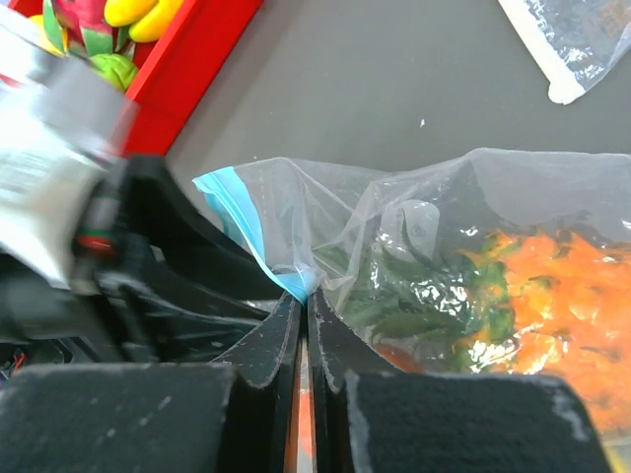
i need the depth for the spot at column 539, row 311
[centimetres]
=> ~24 cm
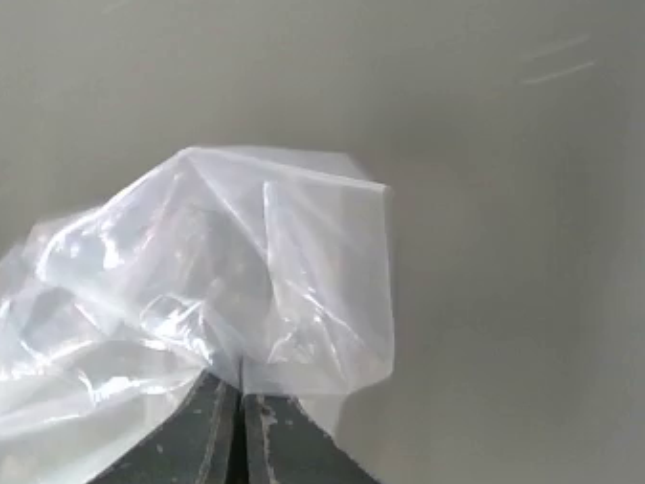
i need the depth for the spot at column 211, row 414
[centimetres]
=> ~10 cm
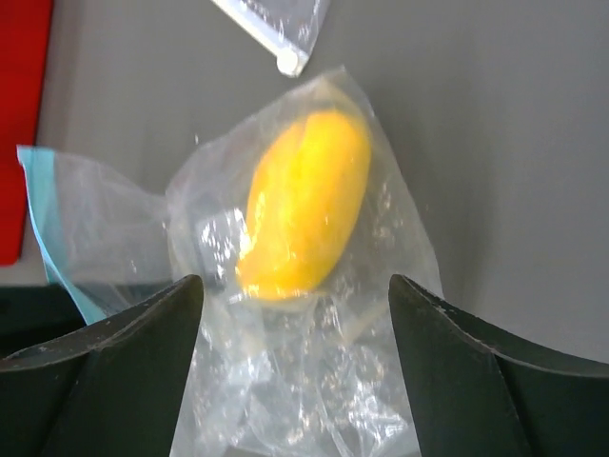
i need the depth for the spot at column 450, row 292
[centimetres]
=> ~21 cm
